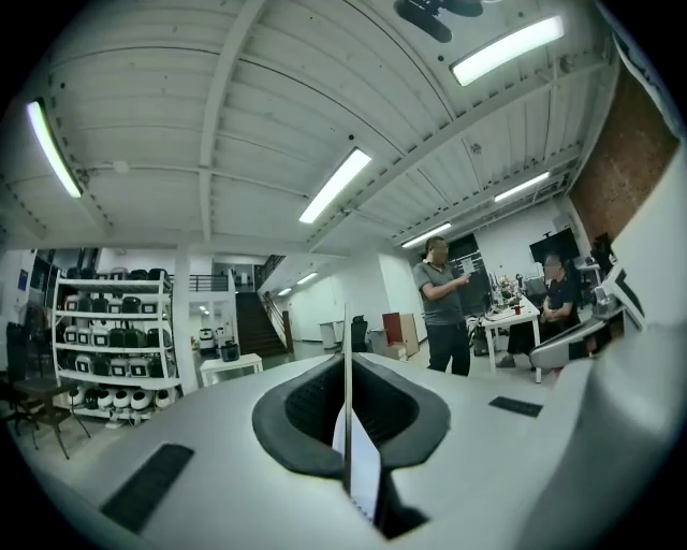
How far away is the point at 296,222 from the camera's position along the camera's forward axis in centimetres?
271.6

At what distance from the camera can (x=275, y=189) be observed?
1.883m

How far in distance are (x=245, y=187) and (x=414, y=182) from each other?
7.823 feet

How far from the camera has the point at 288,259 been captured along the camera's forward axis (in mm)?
4166

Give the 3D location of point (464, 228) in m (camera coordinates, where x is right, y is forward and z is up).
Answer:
(3.365, 3.844, 1.295)

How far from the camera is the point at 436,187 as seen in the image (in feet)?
7.539

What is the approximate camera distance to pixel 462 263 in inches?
167.59

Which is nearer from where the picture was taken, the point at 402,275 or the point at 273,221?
the point at 273,221

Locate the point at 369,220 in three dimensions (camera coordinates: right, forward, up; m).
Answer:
(0.506, 3.088, 1.062)

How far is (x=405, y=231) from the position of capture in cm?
375.4

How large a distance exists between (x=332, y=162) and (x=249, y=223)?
1.700 meters

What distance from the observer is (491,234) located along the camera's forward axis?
11.593 ft

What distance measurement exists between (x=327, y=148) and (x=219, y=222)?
2024 millimetres

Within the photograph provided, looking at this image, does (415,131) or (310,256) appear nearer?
(415,131)

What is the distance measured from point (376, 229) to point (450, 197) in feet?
5.425

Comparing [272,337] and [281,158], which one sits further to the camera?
[272,337]

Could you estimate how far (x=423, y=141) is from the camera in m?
1.461

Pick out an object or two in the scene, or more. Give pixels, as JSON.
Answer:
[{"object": "thin cover", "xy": [348, 414]}]
